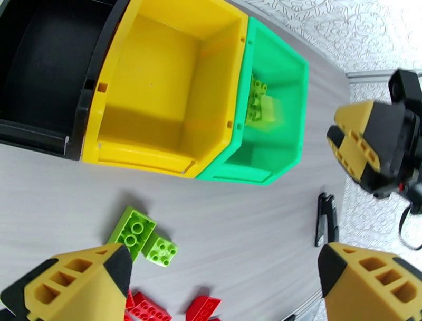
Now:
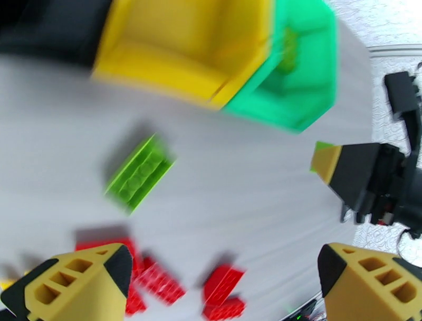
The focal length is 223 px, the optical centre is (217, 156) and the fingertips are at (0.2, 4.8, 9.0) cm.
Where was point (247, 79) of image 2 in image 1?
[215, 157]
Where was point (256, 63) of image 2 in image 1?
[221, 146]
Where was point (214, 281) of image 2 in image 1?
[195, 308]
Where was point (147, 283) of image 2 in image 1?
[140, 313]
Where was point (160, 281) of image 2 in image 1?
[150, 311]
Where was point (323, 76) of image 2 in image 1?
[290, 135]
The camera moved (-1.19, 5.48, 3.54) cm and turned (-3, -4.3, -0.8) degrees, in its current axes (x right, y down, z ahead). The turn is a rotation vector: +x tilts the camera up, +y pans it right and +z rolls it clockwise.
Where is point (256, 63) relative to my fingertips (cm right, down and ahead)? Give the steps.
In image 1: (221, 146)
Lens distortion: too large to triangulate
Estimated depth ≈ 16.5 cm
Right of the camera ≈ 3.1 cm
Down from the camera ≈ -7.4 cm
From the fingertips = (right, down, depth) - fingertips = (3.1, -7.4, 16.5) - (0.2, 4.8, 9.0) = (2.9, -12.2, 7.5) cm
Between the fingers? no
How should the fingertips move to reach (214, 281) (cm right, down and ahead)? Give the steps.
In image 1: (195, 308)
Lens distortion: too large to triangulate
Estimated depth ≈ 24.8 cm
Right of the camera ≈ -0.4 cm
Down from the camera ≈ 15.8 cm
From the fingertips = (right, down, depth) - fingertips = (-0.4, 15.8, 24.8) - (0.2, 4.8, 9.0) = (-0.6, 11.0, 15.8) cm
Between the fingers? no
